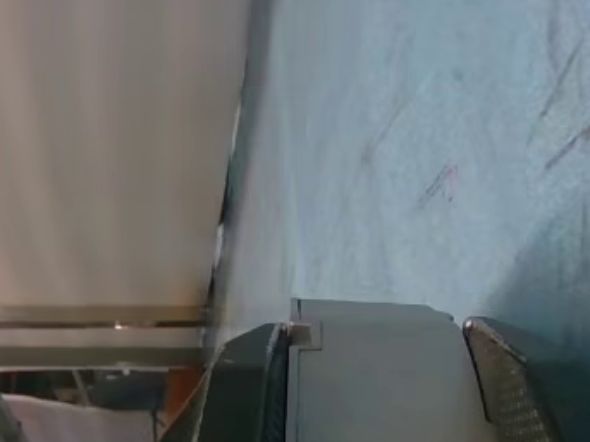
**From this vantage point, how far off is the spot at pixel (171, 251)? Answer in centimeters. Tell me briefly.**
Close to 99 cm.

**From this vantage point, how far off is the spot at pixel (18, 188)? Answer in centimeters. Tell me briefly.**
Close to 86 cm.

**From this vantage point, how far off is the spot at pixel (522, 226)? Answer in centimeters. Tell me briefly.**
Close to 13 cm.

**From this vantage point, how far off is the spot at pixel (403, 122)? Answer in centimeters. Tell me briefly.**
Close to 21 cm.

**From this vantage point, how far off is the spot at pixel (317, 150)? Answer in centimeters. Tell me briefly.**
Close to 34 cm.

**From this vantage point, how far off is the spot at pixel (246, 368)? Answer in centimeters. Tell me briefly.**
Close to 8 cm.

